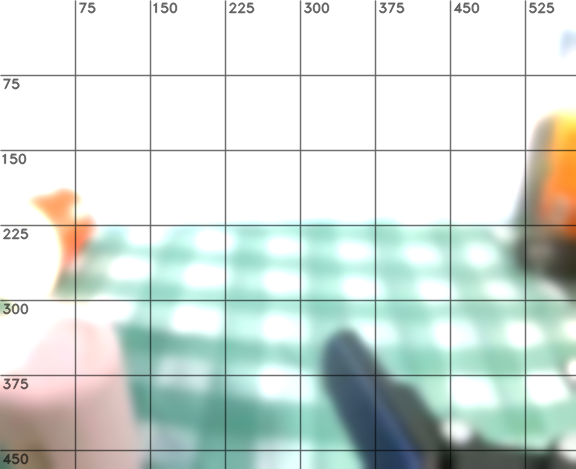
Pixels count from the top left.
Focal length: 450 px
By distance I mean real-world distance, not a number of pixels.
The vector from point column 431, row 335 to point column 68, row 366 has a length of 10.7 inches.
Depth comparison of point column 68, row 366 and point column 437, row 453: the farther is point column 68, row 366.
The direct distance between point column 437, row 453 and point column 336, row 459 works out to 7.6 inches.
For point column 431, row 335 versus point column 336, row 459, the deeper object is point column 431, row 335.
